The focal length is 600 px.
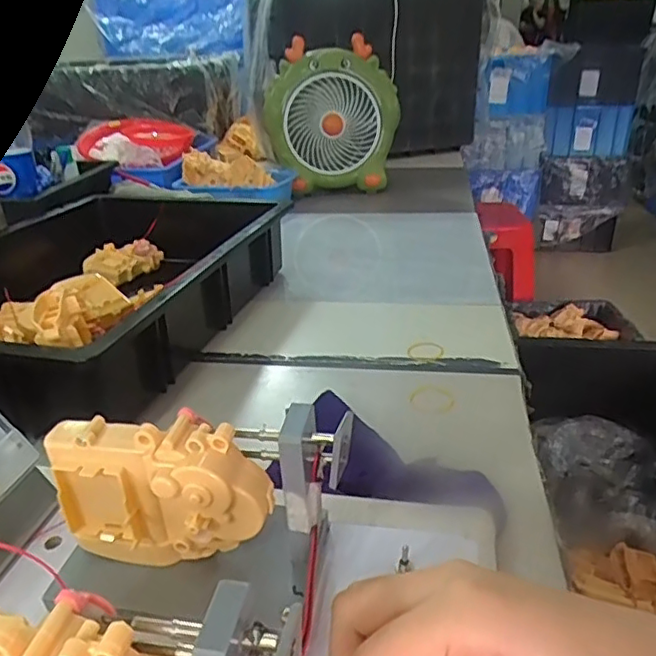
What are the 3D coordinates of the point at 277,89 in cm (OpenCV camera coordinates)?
(-9.7, -45.8, 116.1)

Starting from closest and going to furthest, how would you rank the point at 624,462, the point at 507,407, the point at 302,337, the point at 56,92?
the point at 507,407 < the point at 302,337 < the point at 624,462 < the point at 56,92

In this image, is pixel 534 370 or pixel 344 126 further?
pixel 344 126

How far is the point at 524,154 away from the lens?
247.9 cm

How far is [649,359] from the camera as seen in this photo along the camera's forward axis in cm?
85.6

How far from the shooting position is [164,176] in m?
1.16

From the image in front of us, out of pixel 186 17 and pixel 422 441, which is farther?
pixel 186 17

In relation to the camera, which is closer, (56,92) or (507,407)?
(507,407)

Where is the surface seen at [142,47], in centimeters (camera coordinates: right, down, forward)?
(-59.2, -89.5, 192.8)

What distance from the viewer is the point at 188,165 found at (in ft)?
3.68

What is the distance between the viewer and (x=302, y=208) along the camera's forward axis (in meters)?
1.15

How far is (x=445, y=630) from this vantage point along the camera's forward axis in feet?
0.65

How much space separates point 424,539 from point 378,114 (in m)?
1.02

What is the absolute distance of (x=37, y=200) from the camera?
90.0cm

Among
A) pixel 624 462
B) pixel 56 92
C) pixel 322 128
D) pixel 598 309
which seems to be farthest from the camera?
pixel 598 309

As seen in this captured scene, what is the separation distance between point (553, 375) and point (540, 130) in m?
2.08

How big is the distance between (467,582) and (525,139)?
2577mm

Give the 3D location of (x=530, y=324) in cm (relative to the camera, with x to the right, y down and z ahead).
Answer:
(59.8, -1.0, 178.4)

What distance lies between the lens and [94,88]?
4.702 ft

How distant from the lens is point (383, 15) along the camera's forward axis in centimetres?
136.5

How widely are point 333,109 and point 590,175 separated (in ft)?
6.20

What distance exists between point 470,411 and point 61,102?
1.37m

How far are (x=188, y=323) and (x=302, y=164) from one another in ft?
2.15
